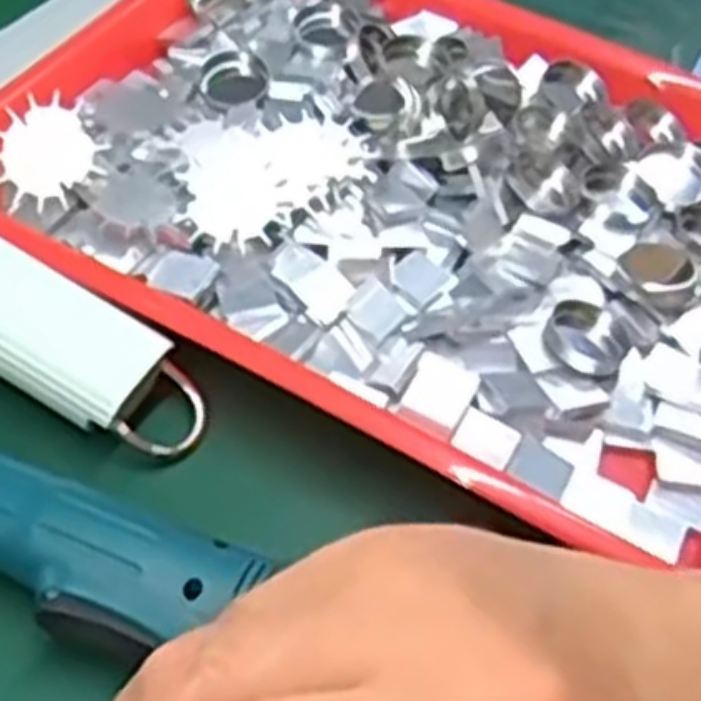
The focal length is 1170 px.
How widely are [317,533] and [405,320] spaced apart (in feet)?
0.266

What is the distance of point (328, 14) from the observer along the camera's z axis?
53.3 centimetres

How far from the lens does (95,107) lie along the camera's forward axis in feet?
1.547

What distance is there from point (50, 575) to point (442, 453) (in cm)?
12.4

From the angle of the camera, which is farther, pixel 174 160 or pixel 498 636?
pixel 174 160

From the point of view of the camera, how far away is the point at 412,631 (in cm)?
20.6

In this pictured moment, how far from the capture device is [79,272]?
408 mm

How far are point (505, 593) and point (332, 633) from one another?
0.037 meters

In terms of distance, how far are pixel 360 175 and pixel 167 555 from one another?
18.0 cm

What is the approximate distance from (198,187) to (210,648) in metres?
0.251

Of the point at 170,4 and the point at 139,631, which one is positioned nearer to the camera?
the point at 139,631

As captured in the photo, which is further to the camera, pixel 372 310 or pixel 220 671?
pixel 372 310

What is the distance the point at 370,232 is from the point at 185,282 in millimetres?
78

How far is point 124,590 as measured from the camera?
32.8cm

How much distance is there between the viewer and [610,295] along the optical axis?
44.6cm

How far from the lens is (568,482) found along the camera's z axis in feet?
1.308

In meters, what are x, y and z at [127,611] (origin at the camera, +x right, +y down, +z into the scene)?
(-0.061, 0.071, 0.325)

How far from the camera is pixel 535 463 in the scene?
0.394 m

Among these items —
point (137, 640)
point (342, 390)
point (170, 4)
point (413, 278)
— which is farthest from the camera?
point (170, 4)

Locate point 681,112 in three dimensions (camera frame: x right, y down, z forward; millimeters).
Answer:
(146, -105, 518)

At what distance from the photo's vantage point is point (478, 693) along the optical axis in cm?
19.8

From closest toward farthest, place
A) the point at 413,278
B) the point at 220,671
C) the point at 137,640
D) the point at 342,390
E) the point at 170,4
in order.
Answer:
the point at 220,671 < the point at 137,640 < the point at 342,390 < the point at 413,278 < the point at 170,4

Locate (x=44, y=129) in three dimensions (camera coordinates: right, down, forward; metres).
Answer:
(-0.114, -0.083, 0.427)
